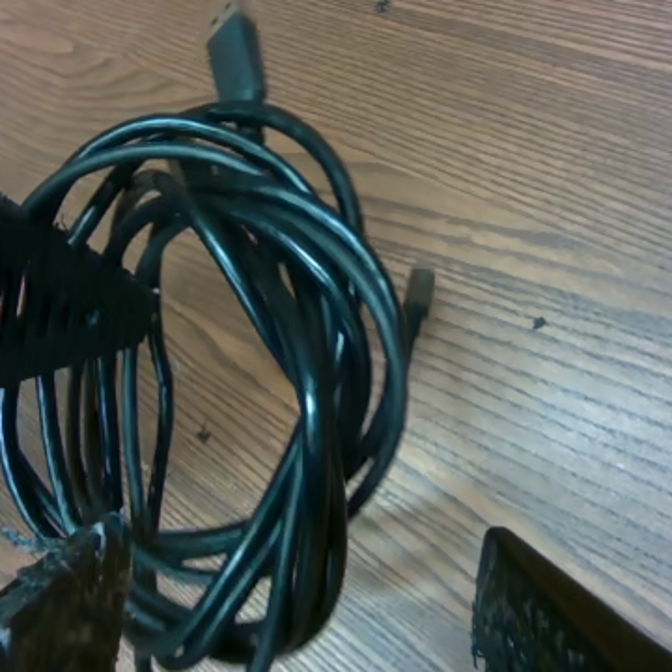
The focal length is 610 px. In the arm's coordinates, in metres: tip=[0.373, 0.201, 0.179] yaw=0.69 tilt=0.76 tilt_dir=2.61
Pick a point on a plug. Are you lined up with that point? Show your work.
Plug: at (238, 47)
Going straight down, the gripper lands at: (444, 525)
Offset right in the image ≈ -0.115 m
Offset up in the image ≈ 0.284 m
Image right, in the arm's axes = (cos(yaw), sin(yaw)) = (cos(0.69), sin(0.69)) = (0.771, 0.637)
Image up, in the arm's axes = (-sin(yaw), cos(yaw)) = (-0.637, 0.771)
Move = offset right * image right + offset up * image up = -0.115 * (0.771, 0.637) + 0.284 * (-0.637, 0.771) = (-0.270, 0.146) m
Target = tip + move = (0.373, 0.201) + (-0.270, 0.146) = (0.103, 0.347) m
Distance to move = sqrt((-0.270)^2 + 0.146^2) = 0.307 m
Lined up (within 0.02 m)? 0.307 >= 0.02, so no
